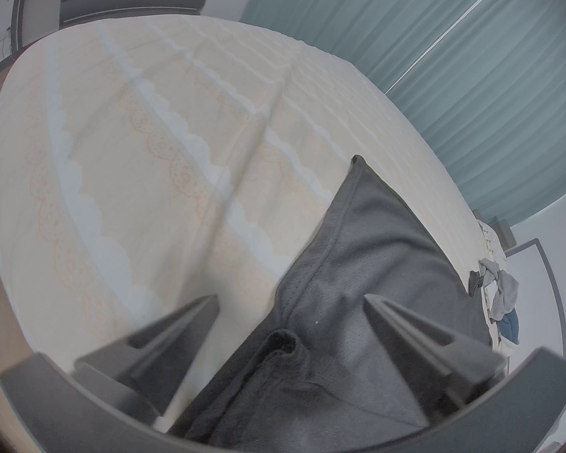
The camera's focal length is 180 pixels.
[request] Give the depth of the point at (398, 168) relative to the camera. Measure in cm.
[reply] Depth: 29.5 centimeters.
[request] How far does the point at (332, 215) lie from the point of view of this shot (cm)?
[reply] 14.5 centimeters or so.
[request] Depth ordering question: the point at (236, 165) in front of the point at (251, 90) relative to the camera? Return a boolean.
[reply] True
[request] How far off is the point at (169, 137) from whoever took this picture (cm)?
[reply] 10.1 centimeters from the camera.
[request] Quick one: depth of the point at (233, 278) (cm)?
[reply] Its depth is about 9.3 centimeters.
